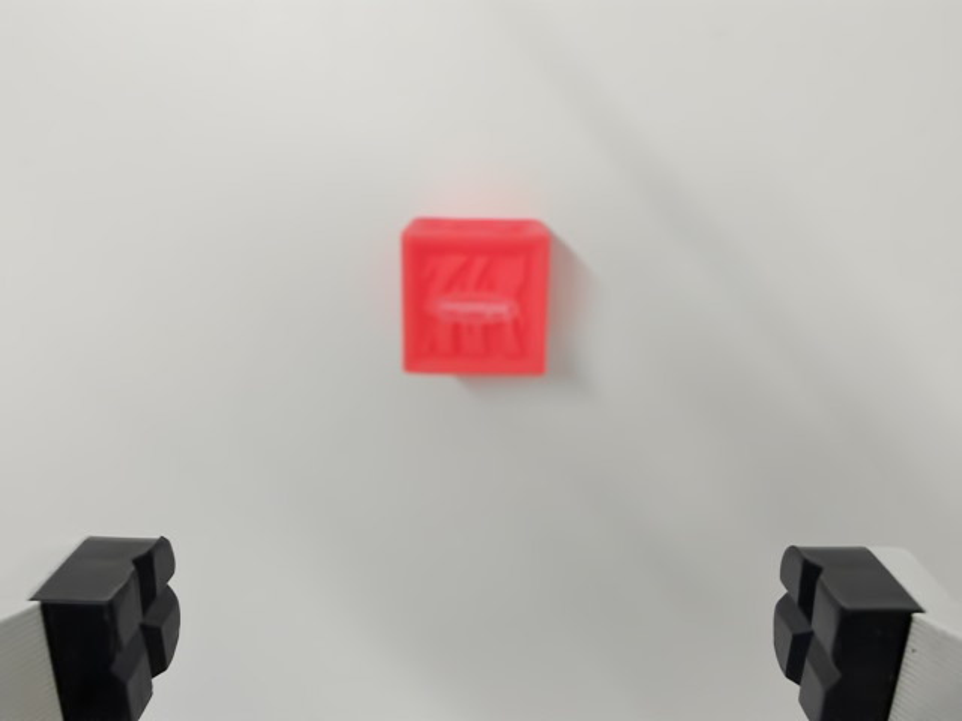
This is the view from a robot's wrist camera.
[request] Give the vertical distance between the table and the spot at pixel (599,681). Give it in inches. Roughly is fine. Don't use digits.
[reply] Zero inches
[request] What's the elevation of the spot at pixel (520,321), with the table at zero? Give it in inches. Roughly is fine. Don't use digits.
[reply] Two inches
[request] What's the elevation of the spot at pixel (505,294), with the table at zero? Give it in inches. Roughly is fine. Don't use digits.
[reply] Two inches
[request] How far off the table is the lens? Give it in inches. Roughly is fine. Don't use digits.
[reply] Thirteen inches
